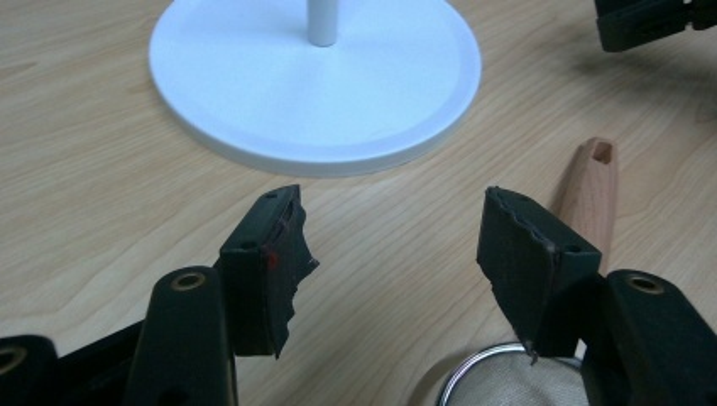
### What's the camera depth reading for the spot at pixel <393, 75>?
22.9 centimetres from the camera.

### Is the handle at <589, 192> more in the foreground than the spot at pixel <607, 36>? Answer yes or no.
Yes

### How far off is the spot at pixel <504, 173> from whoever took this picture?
20.8 centimetres or so.

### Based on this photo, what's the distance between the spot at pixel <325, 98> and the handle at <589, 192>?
Around 15.0 centimetres.

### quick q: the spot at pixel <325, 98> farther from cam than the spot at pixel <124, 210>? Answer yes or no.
Yes

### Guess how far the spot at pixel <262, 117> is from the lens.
20.0 centimetres.

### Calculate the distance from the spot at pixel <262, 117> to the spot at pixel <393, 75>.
roughly 8.6 centimetres

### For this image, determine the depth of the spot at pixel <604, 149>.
21.1 centimetres, roughly.

